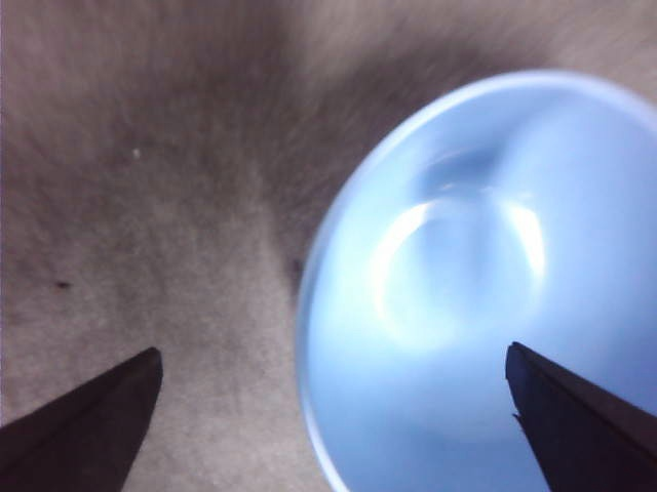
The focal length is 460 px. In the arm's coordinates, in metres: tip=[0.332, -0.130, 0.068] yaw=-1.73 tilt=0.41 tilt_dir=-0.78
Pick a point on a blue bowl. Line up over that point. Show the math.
Blue bowl: pixel (496, 224)
Where the gripper would land: (323, 341)
Offset right in the image ≈ 0.071 m
Offset up in the image ≈ 0.036 m
Image right, in the arm's axes = (cos(yaw), sin(yaw)) = (cos(-1.73), sin(-1.73)) = (-0.159, -0.987)
Image up, in the arm's axes = (-sin(yaw), cos(yaw)) = (0.987, -0.159)
Move = offset right · image right + offset up · image up = 0.071 · (-0.159, -0.987) + 0.036 · (0.987, -0.159) = (0.024, -0.076) m
Goal = tip + move = (0.332, -0.130) + (0.024, -0.076) = (0.356, -0.206) m
Length of the move = √(0.024² + (-0.076)²) = 0.080 m
Lined up before the move (within 0.02 m)? 0.080 ≥ 0.02, so no
